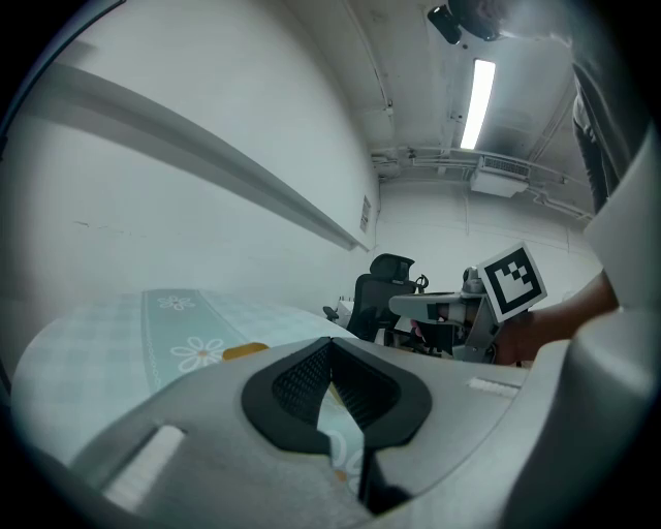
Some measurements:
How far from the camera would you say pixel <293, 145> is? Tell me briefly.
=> Relative to the camera, pixel <293, 145> sits at a depth of 0.94m.
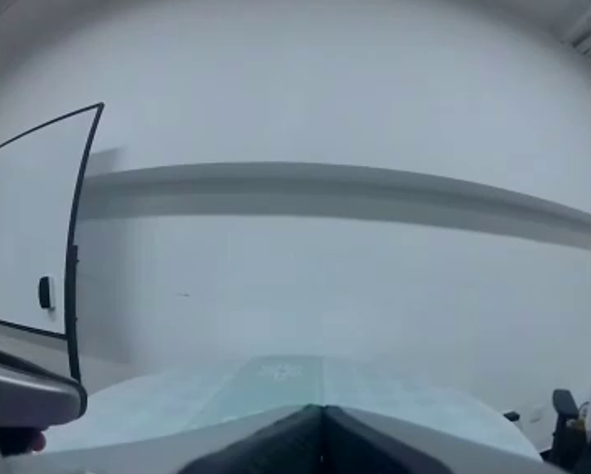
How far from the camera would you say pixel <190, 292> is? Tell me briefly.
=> Relative to the camera, pixel <190, 292> sits at a depth of 1.02m.
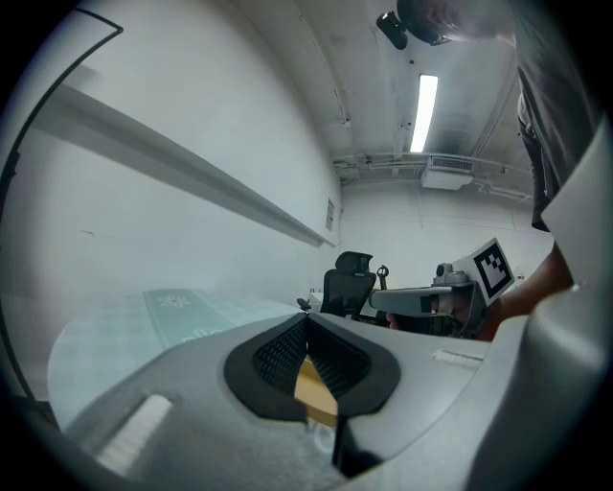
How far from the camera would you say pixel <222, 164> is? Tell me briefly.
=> Relative to the camera, pixel <222, 164> sits at a depth of 0.74m.
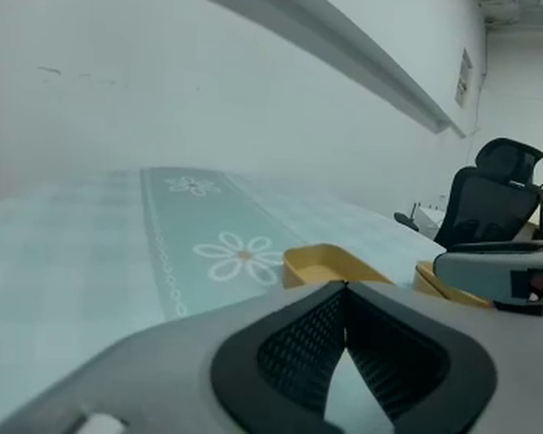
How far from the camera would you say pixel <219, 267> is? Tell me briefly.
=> Relative to the camera, pixel <219, 267> sits at a depth of 0.37m.
